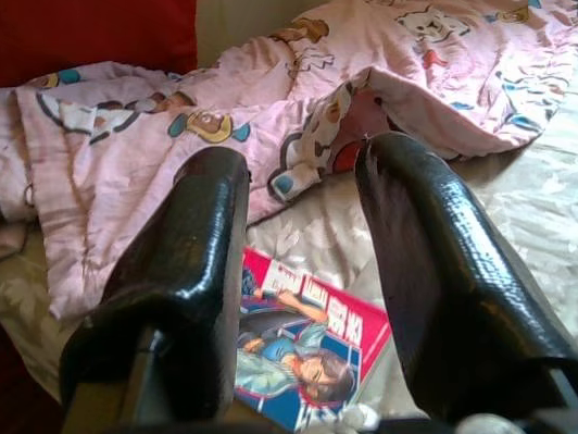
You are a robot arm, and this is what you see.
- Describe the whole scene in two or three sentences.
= Two shiny black gripper fingers reach over a bed with a pale patterned sheet. A comic book with a red and blue cover lies between them, and a rumpled pink blanket with cartoon prints is spread behind it. Something red is visible in the upper left corner.
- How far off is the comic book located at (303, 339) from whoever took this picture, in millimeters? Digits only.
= 424
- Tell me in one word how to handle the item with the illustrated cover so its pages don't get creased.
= Gently
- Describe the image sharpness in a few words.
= Somewhat soft and grainy
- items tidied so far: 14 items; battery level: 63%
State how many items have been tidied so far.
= 14 items
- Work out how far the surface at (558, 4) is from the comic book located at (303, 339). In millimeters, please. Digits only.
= 1053
